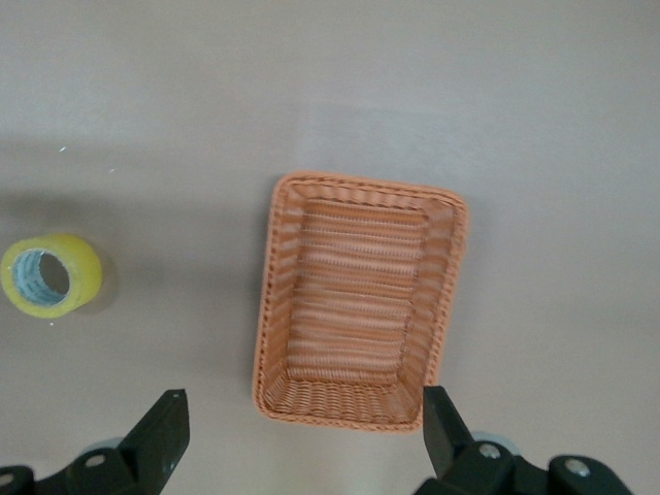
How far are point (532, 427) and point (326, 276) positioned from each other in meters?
0.403

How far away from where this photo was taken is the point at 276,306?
0.536 metres

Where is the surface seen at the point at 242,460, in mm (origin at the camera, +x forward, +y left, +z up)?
(626, 141, -334)

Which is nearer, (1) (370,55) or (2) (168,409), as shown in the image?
(2) (168,409)

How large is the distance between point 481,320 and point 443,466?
1.654 feet

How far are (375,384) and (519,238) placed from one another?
0.299 metres

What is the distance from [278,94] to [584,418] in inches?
26.11

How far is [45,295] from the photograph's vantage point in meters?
0.559

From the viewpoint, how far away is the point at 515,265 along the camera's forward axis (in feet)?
1.869

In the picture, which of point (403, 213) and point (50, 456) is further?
point (50, 456)

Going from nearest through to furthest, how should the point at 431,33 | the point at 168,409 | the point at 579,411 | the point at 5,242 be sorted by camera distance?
the point at 168,409, the point at 431,33, the point at 5,242, the point at 579,411

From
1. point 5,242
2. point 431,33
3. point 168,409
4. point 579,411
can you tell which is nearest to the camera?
point 168,409

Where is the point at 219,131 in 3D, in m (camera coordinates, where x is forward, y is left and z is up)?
(0.535, 0.152, 0.158)

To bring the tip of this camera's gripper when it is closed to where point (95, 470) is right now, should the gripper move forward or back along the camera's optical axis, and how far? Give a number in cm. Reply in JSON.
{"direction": "back", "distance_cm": 6.5}

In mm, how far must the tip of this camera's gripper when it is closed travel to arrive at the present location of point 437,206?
405

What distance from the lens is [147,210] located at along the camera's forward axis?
55.6cm

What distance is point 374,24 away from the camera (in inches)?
20.08

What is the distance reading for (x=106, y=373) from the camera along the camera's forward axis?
60.0 centimetres

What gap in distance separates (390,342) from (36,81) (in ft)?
1.973

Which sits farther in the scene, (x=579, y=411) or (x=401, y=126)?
(x=579, y=411)

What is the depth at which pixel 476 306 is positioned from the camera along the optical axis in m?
0.582

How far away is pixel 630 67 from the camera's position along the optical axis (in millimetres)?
520

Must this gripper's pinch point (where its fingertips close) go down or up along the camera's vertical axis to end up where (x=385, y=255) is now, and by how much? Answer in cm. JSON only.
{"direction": "up", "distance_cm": 5.1}

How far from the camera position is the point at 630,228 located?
1.835ft

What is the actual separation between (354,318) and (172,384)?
294mm

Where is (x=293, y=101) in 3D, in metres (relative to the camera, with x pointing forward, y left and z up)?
(0.528, 0.052, 0.196)

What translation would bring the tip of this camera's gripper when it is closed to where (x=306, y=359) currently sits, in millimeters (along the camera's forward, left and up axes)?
(430, 27, -104)
